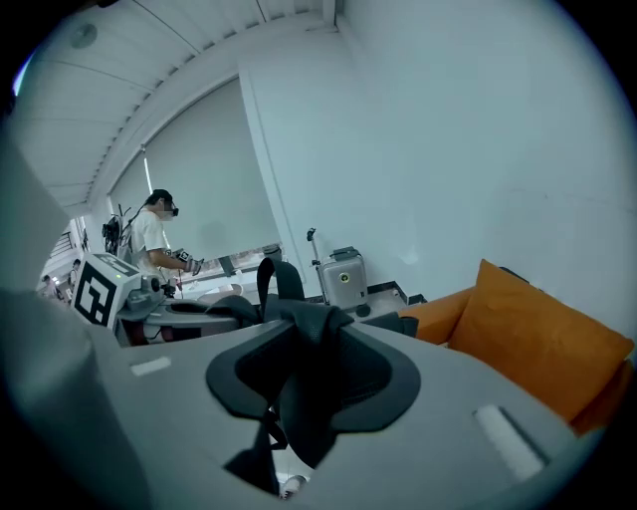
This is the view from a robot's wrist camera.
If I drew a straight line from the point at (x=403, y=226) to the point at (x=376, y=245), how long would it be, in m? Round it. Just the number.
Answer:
0.30
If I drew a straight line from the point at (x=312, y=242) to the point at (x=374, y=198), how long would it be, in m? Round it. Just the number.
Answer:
0.66
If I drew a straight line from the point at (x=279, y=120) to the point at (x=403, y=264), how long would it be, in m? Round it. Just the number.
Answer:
1.78
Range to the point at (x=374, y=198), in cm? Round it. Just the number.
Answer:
122
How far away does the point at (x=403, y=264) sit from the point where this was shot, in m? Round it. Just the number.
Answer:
1.35
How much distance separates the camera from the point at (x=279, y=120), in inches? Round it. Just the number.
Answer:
42
